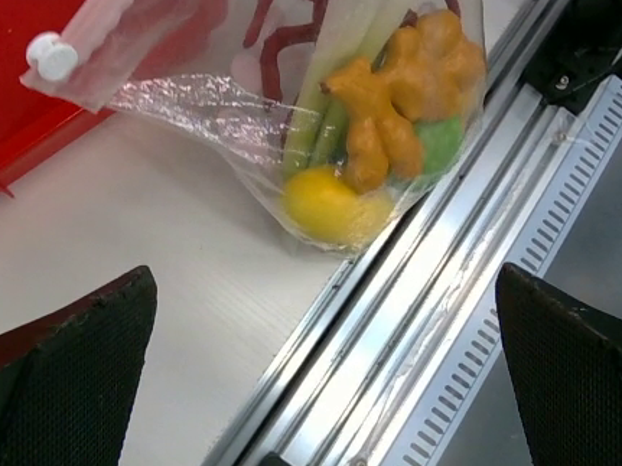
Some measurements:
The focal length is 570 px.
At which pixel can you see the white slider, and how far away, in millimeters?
x=49, y=54, 207 mm
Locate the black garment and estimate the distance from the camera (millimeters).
Black garment not visible
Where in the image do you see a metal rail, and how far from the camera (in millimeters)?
x=442, y=263, 492 mm
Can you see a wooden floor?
No
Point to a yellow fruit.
x=323, y=205
